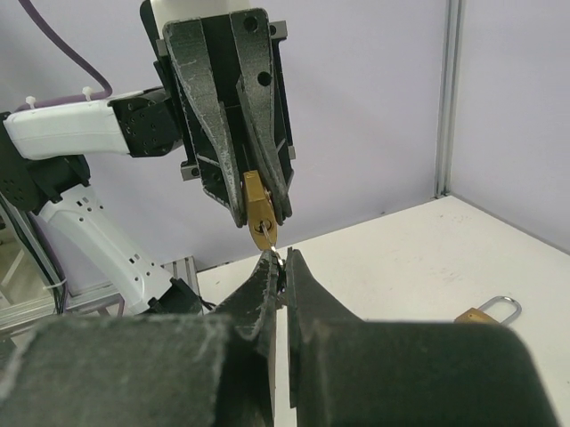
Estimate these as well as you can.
In this picture, how far from the camera is pixel (385, 119)? A rough figure will do. -> 0.86 m
checking depth order, the thin silver key at pixel (280, 261) or pixel (61, 71) nearer the camera? -> the thin silver key at pixel (280, 261)
How much distance separates the camera from pixel (337, 202)? A rough figure will do. -> 0.93 m
Along the viewing direction, how far away is pixel (480, 104)? A rough figure will do. -> 0.81 m
From this vantage point, how far off is pixel (85, 76)? A rough figure will do. -> 0.63 m
Which one is more in the foreground, pixel (31, 290) or pixel (510, 233)? -> pixel (510, 233)
